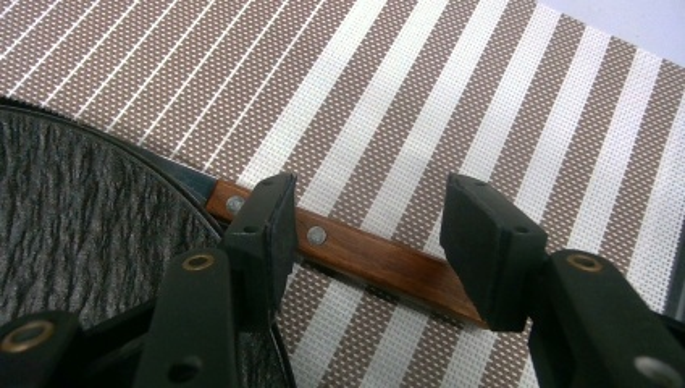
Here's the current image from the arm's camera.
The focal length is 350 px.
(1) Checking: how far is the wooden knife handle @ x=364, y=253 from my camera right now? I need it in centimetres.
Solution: 11.1 centimetres
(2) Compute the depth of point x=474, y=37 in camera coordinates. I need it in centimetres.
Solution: 14.0 centimetres
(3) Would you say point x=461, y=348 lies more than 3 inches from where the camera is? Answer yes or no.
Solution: yes
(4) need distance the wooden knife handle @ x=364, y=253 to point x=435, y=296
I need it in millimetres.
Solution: 26 millimetres
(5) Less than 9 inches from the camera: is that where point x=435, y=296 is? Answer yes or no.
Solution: yes
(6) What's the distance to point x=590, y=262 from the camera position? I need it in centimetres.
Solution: 6.7 centimetres
